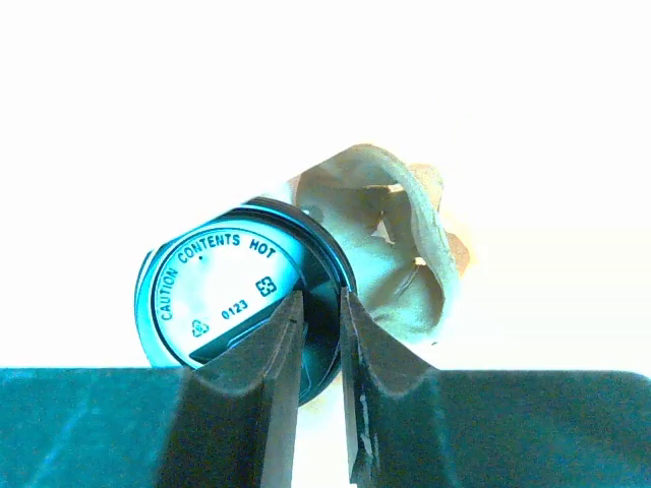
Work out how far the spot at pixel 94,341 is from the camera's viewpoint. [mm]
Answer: ~282 millimetres
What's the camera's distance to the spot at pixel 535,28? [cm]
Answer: ~23.1 centimetres
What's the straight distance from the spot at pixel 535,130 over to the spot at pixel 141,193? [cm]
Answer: ~25.2 centimetres
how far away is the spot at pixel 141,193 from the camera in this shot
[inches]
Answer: ~10.3 inches
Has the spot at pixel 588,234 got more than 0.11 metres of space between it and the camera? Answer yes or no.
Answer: Yes
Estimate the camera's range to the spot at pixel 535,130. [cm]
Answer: ~24.2 centimetres
